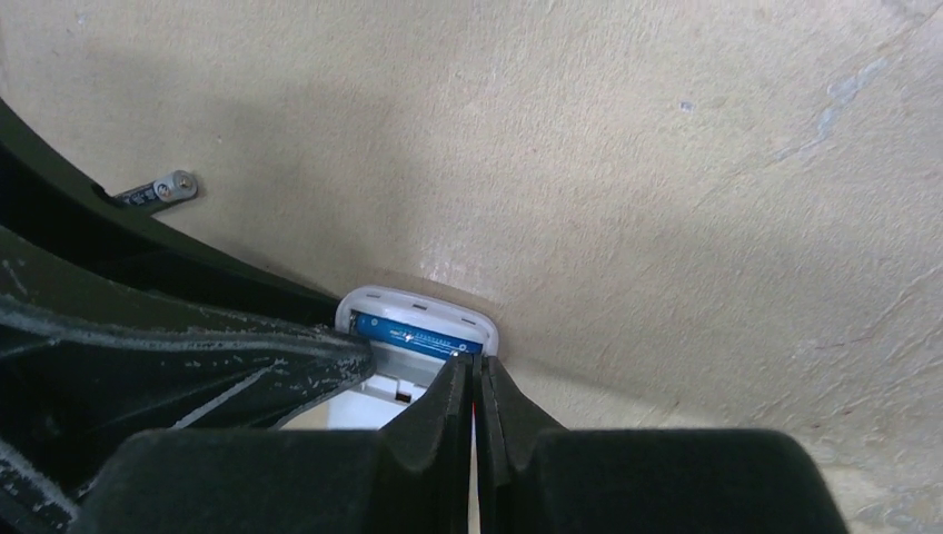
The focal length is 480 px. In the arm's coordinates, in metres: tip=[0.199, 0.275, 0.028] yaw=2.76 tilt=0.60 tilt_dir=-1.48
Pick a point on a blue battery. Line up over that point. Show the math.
Blue battery: at (384, 330)
Where the gripper would land: (484, 344)
Gap right in the image ≈ -0.031 m
Gap up in the image ≈ 0.005 m
Image right, in the arm's axes = (cos(yaw), sin(yaw)) = (cos(2.76), sin(2.76)) = (-0.928, 0.372)
Image up, in the arm's axes = (-sin(yaw), cos(yaw)) = (-0.372, -0.928)
Move = gap right · image right + gap up · image up = -0.031 · (-0.928, 0.372) + 0.005 · (-0.372, -0.928) = (0.027, -0.016) m
Goal = tip + move = (0.199, 0.275) + (0.027, -0.016) = (0.226, 0.259) m
Distance to move = √(0.027² + (-0.016)²) = 0.031 m
Lined up to begin with (within 0.02 m)? 0.031 ≥ 0.02, so no
